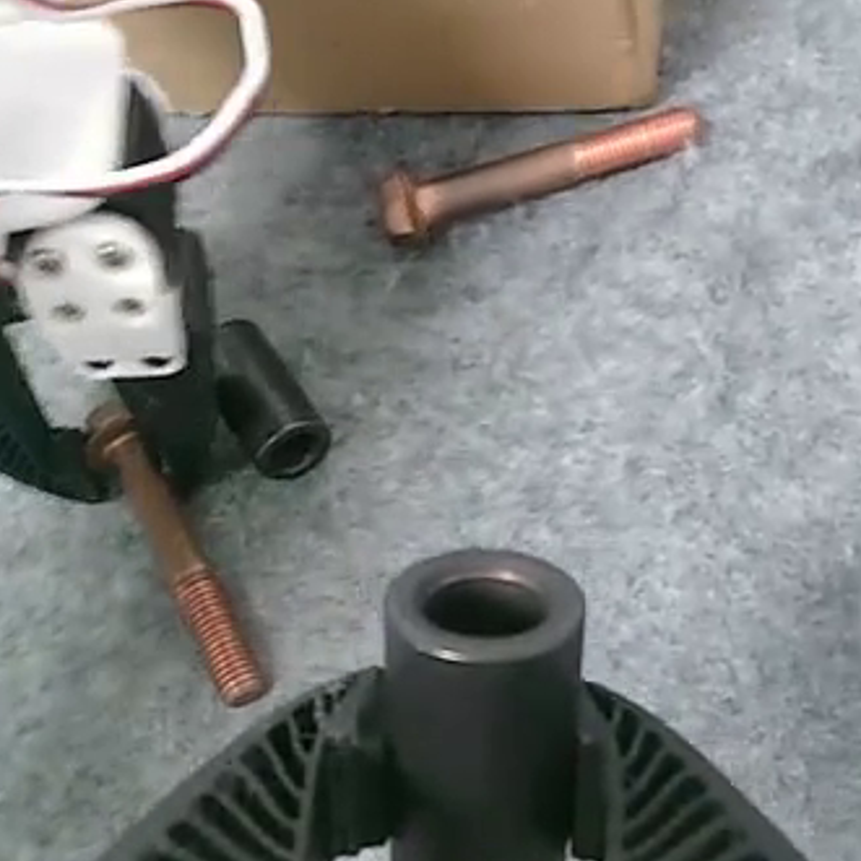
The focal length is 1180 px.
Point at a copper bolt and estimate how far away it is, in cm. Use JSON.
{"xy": [414, 209], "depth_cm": 26.3}
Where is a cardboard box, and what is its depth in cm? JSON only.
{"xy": [409, 1], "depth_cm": 25.4}
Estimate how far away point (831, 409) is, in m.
0.24
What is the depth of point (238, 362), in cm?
25.1
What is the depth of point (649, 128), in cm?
26.6
